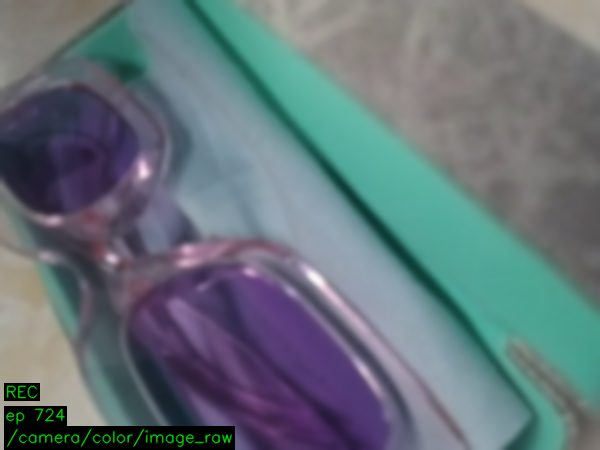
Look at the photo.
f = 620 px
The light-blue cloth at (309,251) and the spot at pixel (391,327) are 0.021 metres apart.
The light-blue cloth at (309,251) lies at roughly 0.113 metres from the camera.
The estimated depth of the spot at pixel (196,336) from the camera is 0.115 metres.
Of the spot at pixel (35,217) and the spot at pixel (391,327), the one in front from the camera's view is the spot at pixel (391,327).
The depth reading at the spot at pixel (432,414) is 0.096 metres.
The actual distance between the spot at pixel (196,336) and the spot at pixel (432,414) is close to 0.046 metres.
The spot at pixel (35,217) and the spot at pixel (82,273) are 0.018 metres apart.
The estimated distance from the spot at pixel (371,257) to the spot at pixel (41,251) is 0.065 metres.
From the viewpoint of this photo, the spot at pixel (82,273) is 0.116 metres away.
